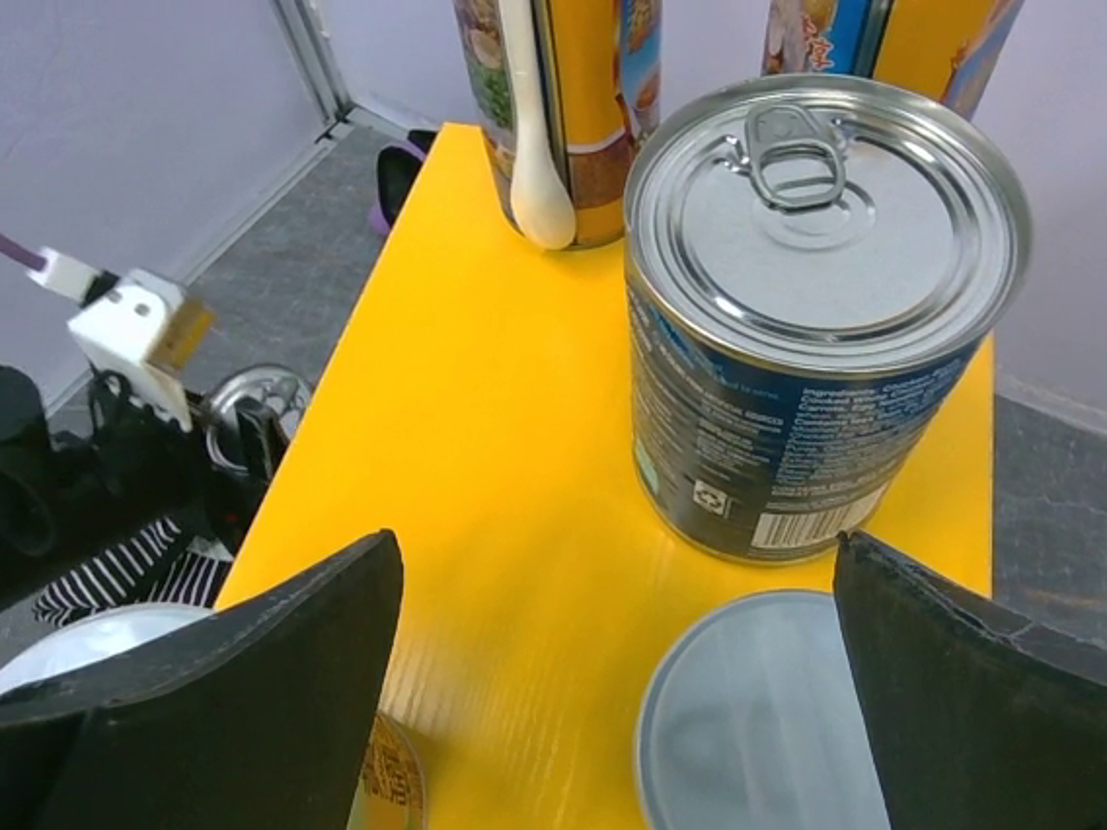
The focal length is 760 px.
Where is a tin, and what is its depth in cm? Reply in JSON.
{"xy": [829, 232], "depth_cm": 16.4}
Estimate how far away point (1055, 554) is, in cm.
60.1
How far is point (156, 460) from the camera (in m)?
0.391
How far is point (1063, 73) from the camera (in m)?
0.452
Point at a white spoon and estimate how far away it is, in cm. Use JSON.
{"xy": [542, 213], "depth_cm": 27.3}
